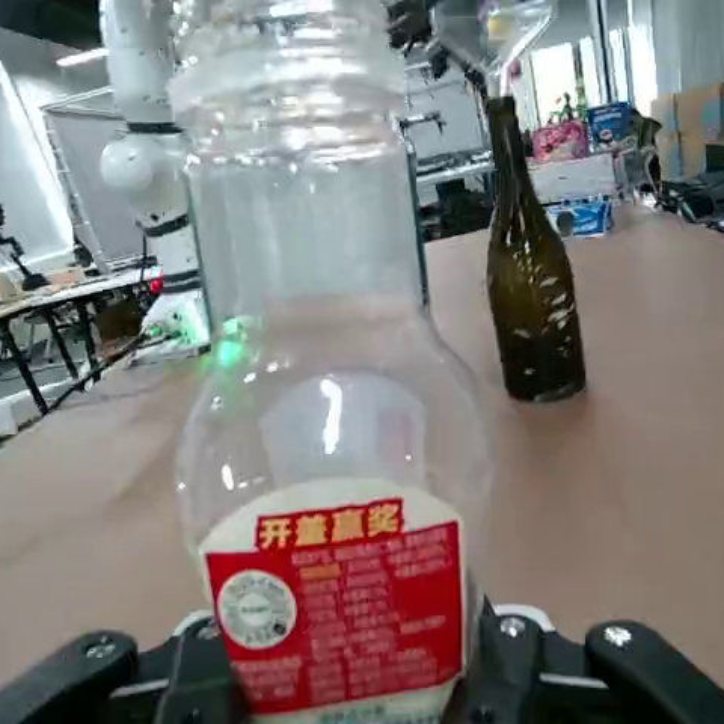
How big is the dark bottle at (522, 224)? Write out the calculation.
Actual span ≈ 29.0 cm
Edge pixels: (505, 96), (546, 400)
Span in the image = √((546 - 505)² + (400 - 96)²) = 307 px
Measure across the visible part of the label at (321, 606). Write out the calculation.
Actual span ≈ 3.8 cm
Edge pixels: (217, 619), (461, 590)
Span in the image = √((461 - 217)² + (619 - 590)²) = 246 px
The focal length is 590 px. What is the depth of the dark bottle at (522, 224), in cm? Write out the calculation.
Distance from the camera = focal length · actual span / span in the image = 590 · 29.0 / 307 = 55.7 cm
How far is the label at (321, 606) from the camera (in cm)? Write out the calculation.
Distance from the camera = focal length · actual span / span in the image = 590 · 3.8 / 246 = 9.1 cm
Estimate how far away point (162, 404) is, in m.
0.87
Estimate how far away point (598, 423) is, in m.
0.53
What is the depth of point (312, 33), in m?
0.09
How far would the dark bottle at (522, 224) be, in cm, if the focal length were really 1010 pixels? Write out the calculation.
Distance from the camera = focal length · actual span / span in the image = 1010 · 29.0 / 307 = 95.4 cm
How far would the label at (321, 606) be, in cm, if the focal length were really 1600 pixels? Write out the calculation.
Distance from the camera = focal length · actual span / span in the image = 1600 · 3.8 / 246 = 24.7 cm
